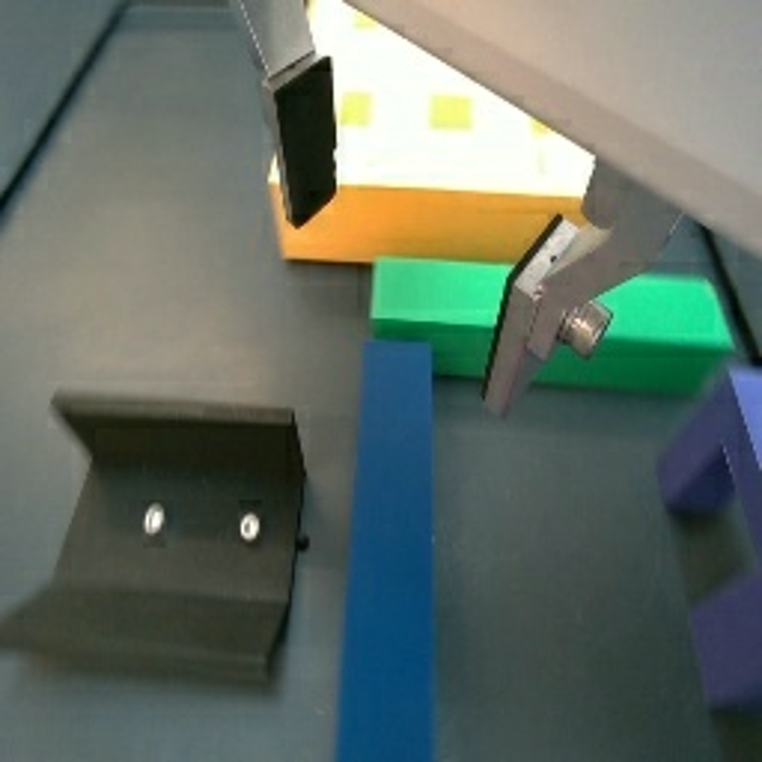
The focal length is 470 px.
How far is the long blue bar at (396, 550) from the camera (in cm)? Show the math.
Actual size ≈ 3.5 cm
Edges: (352, 550), (433, 550)
Apparent size = 433 - 352 = 81 px
Distance from the camera = focal length × actual size / apparent size = 470 × 3.5 / 81 = 20.3 cm
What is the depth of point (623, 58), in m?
0.06
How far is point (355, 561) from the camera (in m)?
0.20
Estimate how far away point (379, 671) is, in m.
0.18
